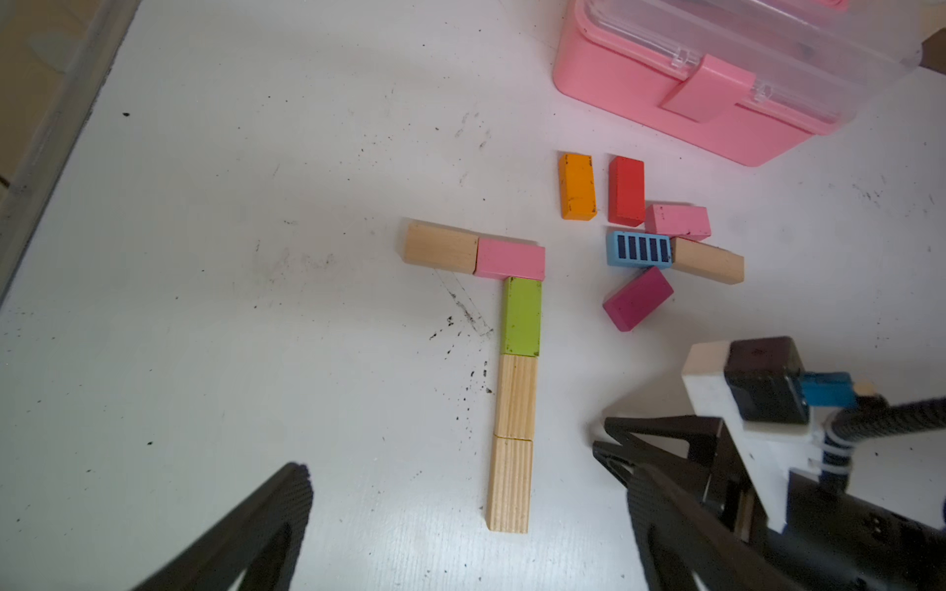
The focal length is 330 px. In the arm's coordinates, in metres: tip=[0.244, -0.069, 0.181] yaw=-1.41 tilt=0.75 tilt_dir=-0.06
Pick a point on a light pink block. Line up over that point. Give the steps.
Light pink block: pixel (504, 259)
Where the gripper would land: (429, 421)
Error right in the picture: about 0.057 m
Error up in the picture: about 0.121 m
Picture right, in the arm's axes = (cos(yaw), sin(yaw)) = (cos(-1.41), sin(-1.41)) = (0.160, -0.987)
Picture up, in the arm's axes = (-sin(yaw), cos(yaw)) = (0.987, 0.160)
Move = error right * picture right + error up * picture up = 0.057 * (0.160, -0.987) + 0.121 * (0.987, 0.160) = (0.129, -0.037) m
Goal = tip + move = (0.244, -0.069) + (0.129, -0.037) = (0.373, -0.106) m
Length of the move = sqrt(0.129^2 + (-0.037)^2) = 0.134 m
Lined up already (within 0.02 m)? 0.134 >= 0.02, so no
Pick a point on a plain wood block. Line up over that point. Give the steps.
Plain wood block: pixel (510, 466)
Where the gripper would land: (429, 421)
Error right in the picture: about 0.060 m
Error up in the picture: about -0.029 m
Picture right, in the arm's axes = (cos(yaw), sin(yaw)) = (cos(-1.41), sin(-1.41)) = (0.160, -0.987)
Picture up, in the arm's axes = (-sin(yaw), cos(yaw)) = (0.987, 0.160)
Move = error right * picture right + error up * picture up = 0.060 * (0.160, -0.987) + (-0.029) * (0.987, 0.160) = (-0.019, -0.064) m
Goal = tip + move = (0.244, -0.069) + (-0.019, -0.064) = (0.225, -0.133) m
Length of the move = sqrt((-0.019)^2 + (-0.064)^2) = 0.067 m
Lined up already (within 0.02 m)? 0.067 >= 0.02, so no
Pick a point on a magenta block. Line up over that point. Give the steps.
Magenta block: pixel (638, 298)
Where the gripper would land: (429, 421)
Error right in the picture: about 0.178 m
Error up in the picture: about 0.095 m
Picture right, in the arm's axes = (cos(yaw), sin(yaw)) = (cos(-1.41), sin(-1.41)) = (0.160, -0.987)
Picture up, in the arm's axes = (-sin(yaw), cos(yaw)) = (0.987, 0.160)
Move = error right * picture right + error up * picture up = 0.178 * (0.160, -0.987) + 0.095 * (0.987, 0.160) = (0.122, -0.160) m
Goal = tip + move = (0.244, -0.069) + (0.122, -0.160) = (0.366, -0.229) m
Length of the move = sqrt(0.122^2 + (-0.160)^2) = 0.201 m
Lined up already (within 0.02 m)? 0.201 >= 0.02, so no
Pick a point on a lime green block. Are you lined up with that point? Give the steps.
Lime green block: pixel (523, 290)
Where the gripper would land: (429, 421)
Error right in the picture: about 0.074 m
Error up in the picture: about 0.097 m
Picture right, in the arm's axes = (cos(yaw), sin(yaw)) = (cos(-1.41), sin(-1.41)) = (0.160, -0.987)
Picture up, in the arm's axes = (-sin(yaw), cos(yaw)) = (0.987, 0.160)
Move = error right * picture right + error up * picture up = 0.074 * (0.160, -0.987) + 0.097 * (0.987, 0.160) = (0.108, -0.058) m
Goal = tip + move = (0.244, -0.069) + (0.108, -0.058) = (0.352, -0.127) m
Length of the move = sqrt(0.108^2 + (-0.058)^2) = 0.123 m
Lined up (within 0.02 m)? 0.123 >= 0.02, so no
